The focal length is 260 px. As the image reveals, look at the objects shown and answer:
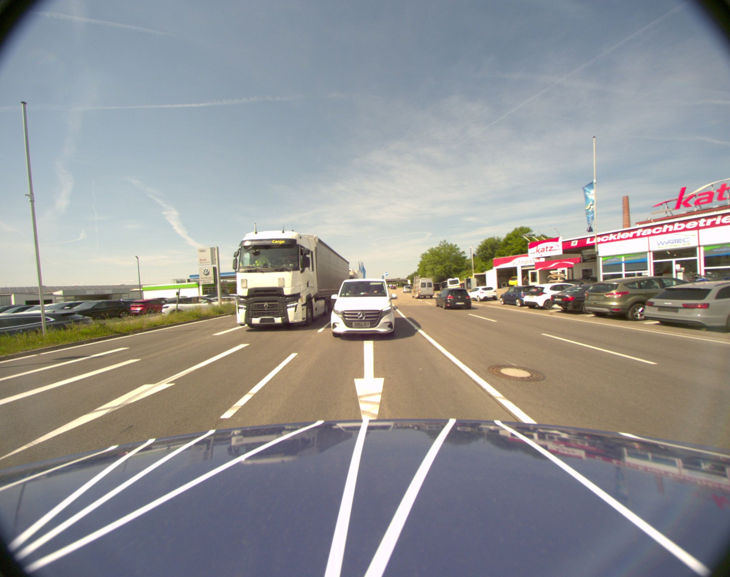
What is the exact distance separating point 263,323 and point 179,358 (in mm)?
2967

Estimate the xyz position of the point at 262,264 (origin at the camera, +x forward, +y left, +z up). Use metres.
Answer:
(10.39, 4.20, 1.09)

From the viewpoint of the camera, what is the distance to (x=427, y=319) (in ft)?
41.0

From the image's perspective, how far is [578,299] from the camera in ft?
41.0

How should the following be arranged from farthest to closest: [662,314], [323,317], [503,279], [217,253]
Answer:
[503,279] → [217,253] → [323,317] → [662,314]

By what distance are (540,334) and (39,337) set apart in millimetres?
15495

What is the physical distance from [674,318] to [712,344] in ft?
5.75

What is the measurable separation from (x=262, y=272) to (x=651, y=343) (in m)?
11.7

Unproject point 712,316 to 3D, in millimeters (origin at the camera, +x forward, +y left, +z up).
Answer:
(7399, -9984, -719)

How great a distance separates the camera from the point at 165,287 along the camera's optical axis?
51657 millimetres

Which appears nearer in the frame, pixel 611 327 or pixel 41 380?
pixel 41 380

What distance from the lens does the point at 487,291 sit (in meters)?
24.1

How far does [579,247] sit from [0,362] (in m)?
35.2

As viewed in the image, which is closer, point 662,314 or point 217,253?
point 662,314

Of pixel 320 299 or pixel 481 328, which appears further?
pixel 320 299

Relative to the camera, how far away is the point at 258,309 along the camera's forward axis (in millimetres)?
9203

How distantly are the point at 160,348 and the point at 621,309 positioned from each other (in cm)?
1639

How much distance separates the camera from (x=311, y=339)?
8.45 m

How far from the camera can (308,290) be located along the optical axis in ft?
34.3

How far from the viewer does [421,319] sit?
40.9 feet

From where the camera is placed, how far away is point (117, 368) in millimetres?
5827

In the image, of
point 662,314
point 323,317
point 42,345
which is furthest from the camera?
point 323,317

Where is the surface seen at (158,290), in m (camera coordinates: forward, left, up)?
(52.04, 42.28, 0.10)
